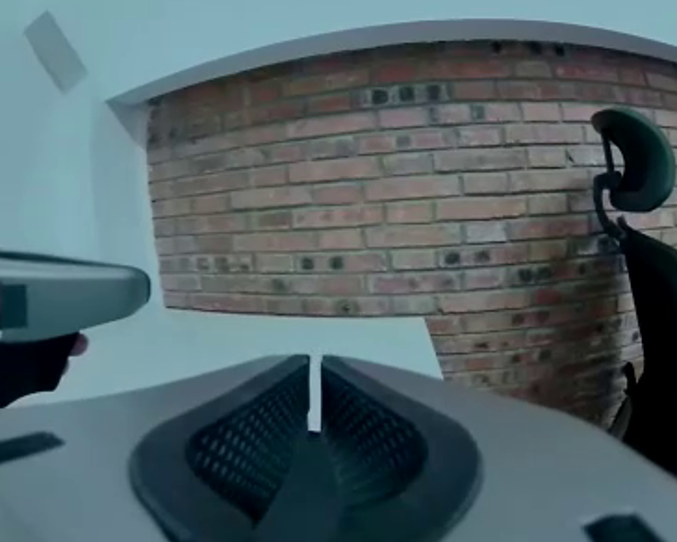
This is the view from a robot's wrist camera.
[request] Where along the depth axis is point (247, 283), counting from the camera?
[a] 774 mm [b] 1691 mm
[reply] [a] 774 mm
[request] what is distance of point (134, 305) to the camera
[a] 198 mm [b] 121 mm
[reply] [b] 121 mm
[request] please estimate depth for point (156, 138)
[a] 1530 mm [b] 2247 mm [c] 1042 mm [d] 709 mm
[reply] [d] 709 mm
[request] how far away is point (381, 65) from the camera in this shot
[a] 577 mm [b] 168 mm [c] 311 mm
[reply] [a] 577 mm
